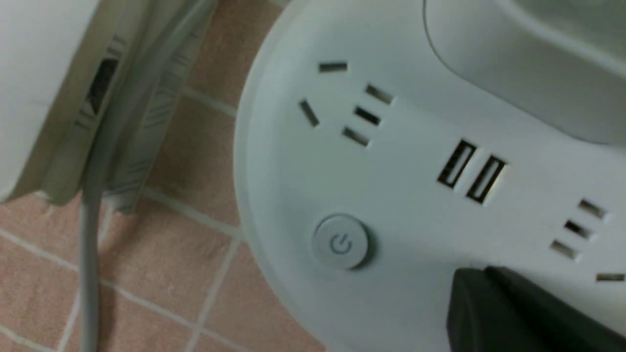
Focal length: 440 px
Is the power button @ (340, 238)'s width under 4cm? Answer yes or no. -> yes
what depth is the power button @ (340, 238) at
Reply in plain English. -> 12.7cm, roughly.
